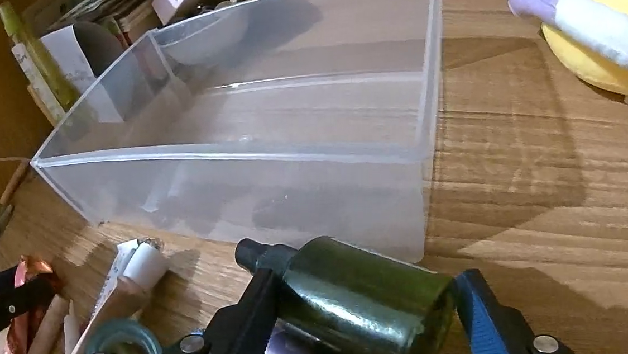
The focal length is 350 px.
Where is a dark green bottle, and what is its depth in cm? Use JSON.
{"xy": [365, 311], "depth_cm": 10.0}
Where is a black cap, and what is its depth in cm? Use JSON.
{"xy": [249, 255], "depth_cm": 13.7}
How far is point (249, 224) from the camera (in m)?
0.151
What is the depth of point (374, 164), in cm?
9.8
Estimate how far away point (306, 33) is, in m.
0.230
